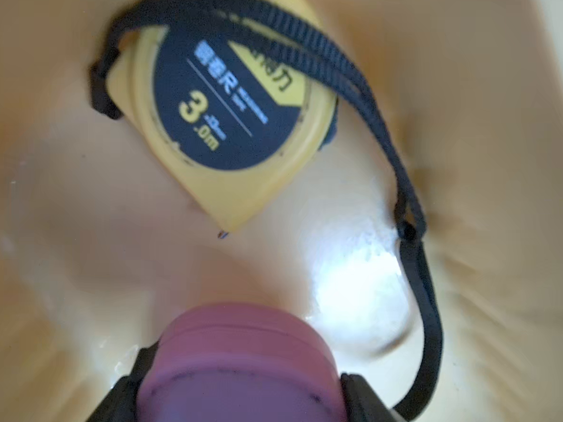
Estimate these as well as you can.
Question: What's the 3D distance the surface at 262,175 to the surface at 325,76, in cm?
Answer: 2.7

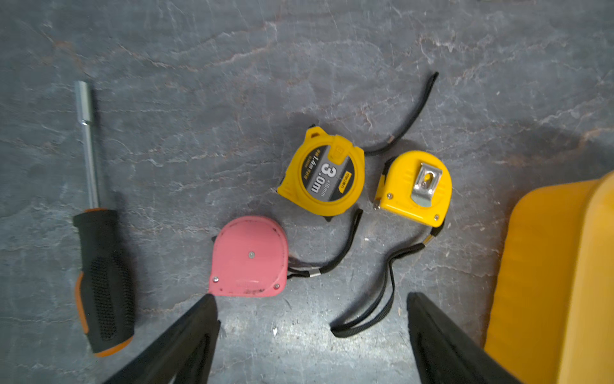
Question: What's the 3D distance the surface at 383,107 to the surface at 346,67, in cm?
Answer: 4.9

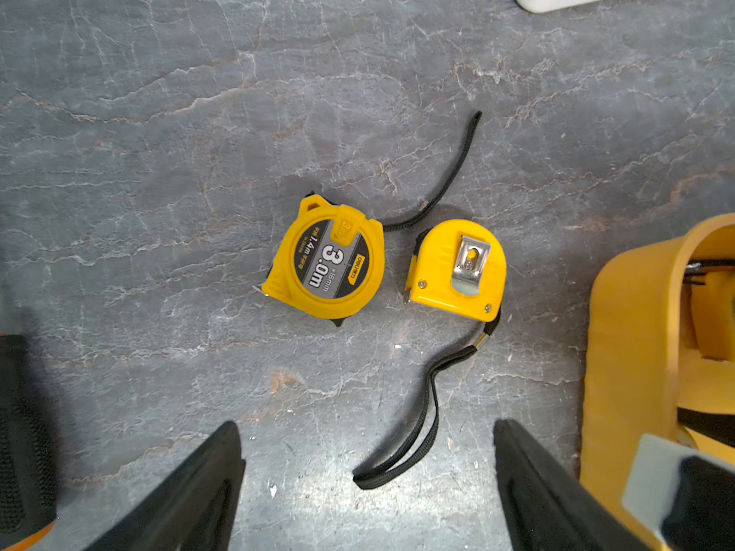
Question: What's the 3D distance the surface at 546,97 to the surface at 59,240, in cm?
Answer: 33.4

